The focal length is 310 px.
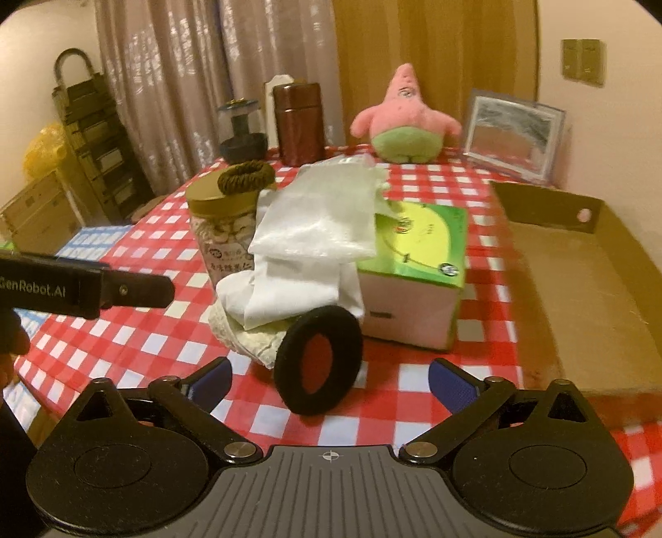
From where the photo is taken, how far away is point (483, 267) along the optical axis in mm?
336

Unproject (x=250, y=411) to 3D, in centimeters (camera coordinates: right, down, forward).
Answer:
(-6.5, 10.1, 23.1)

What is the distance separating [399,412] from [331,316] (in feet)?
0.30

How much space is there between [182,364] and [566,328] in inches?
15.40

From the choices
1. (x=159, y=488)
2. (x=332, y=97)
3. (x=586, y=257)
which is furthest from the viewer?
(x=332, y=97)

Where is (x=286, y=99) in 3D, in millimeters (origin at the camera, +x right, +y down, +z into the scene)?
(-96, -402, 573)

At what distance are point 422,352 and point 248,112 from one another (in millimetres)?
662

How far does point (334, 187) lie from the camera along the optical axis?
0.25 meters

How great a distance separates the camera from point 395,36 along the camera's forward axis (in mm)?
534

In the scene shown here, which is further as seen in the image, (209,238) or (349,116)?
(349,116)

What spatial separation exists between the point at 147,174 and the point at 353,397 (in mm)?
2414

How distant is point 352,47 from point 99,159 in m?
1.98

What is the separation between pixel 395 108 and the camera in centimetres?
55.0

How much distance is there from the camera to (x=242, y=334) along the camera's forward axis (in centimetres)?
22.5

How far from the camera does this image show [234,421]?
0.23 metres

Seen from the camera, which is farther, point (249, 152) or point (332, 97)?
point (332, 97)

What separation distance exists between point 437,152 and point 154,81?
1.88m

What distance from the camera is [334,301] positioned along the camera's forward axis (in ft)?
0.71

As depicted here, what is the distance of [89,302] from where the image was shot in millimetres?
100

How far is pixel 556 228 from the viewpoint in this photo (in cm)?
38.0

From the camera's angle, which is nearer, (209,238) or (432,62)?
(209,238)

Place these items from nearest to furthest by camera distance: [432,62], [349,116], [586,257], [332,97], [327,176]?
[327,176] → [586,257] → [432,62] → [349,116] → [332,97]

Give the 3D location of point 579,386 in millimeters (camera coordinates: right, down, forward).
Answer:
(221, 89, 198)
